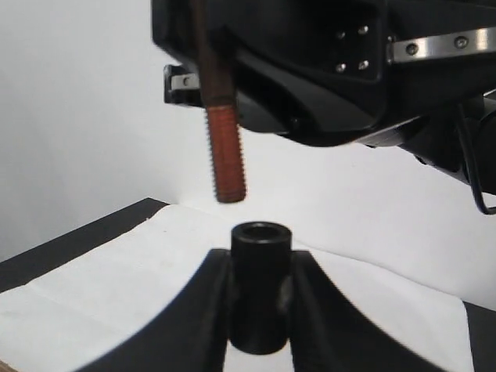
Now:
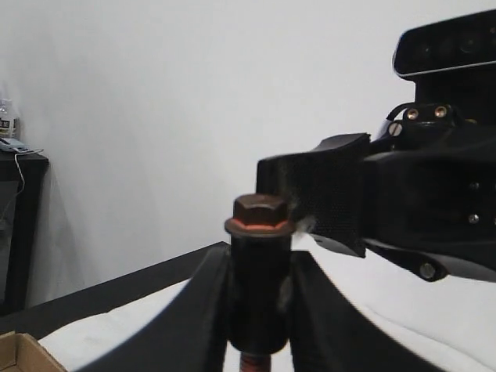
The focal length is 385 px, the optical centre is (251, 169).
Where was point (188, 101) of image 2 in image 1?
[89, 50]
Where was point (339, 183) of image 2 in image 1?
moved
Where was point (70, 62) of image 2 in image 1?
out of view
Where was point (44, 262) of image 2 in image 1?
out of view
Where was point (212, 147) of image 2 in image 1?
[123, 100]
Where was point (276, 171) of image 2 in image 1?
moved
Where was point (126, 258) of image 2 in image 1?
[44, 229]
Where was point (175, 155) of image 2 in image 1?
[82, 112]
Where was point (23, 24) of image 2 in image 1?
out of view
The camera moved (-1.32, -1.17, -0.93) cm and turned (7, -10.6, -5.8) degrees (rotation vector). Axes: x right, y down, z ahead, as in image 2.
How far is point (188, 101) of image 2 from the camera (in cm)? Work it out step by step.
In image 1: (89, 50)
Lens distortion: small
With the camera's turn undone = (89, 50) rotated by (-7, 10.6, 5.8) degrees = (180, 94)
Shift in x = 180 − 188 = -8 px, too small to triangulate
Depth by eye ≈ 83.0 cm
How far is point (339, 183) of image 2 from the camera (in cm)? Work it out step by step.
In image 1: it moved, so can't triangulate
Depth by eye ≈ 15.0 cm
